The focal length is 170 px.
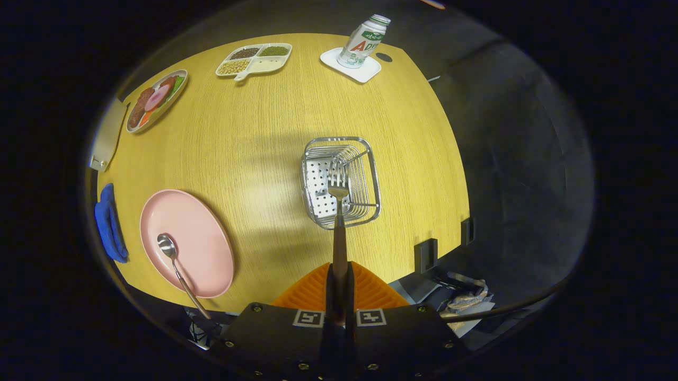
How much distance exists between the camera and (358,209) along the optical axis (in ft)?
0.87

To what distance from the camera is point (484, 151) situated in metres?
0.53

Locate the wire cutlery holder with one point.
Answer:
[322, 189]

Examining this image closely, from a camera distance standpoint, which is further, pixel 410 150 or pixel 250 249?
pixel 410 150

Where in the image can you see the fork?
(339, 212)

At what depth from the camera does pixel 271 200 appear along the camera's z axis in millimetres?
254

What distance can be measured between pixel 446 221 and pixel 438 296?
3.201 ft

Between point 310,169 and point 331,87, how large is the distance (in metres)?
0.22

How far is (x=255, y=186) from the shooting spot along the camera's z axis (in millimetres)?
248

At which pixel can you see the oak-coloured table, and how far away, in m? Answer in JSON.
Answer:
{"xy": [264, 132], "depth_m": 0.262}

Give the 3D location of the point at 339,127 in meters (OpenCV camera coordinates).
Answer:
(0.000, -0.136, 0.306)

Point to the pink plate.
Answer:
[195, 238]

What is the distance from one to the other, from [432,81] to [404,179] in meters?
0.70

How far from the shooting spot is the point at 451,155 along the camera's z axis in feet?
1.34

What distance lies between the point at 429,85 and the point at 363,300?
0.69 m

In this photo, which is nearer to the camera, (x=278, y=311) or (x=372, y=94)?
(x=278, y=311)

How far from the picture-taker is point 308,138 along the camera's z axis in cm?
28.5

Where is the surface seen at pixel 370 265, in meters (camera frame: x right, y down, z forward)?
(0.060, 0.163, 0.297)

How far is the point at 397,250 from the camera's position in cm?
31.9

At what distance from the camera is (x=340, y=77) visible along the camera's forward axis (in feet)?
1.07

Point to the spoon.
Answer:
(177, 267)
